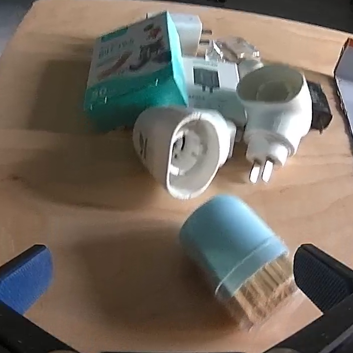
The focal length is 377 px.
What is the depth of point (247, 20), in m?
0.405
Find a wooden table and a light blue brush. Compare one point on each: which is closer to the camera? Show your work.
Wooden table: pixel (17, 171), depth ≈ 22.6 cm
Light blue brush: pixel (233, 255), depth ≈ 17.0 cm
Comparison: 17.0 < 22.6
Closer: light blue brush
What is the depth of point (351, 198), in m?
0.253
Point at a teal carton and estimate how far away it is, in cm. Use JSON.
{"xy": [133, 70], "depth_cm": 24.0}
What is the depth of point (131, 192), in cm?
22.9
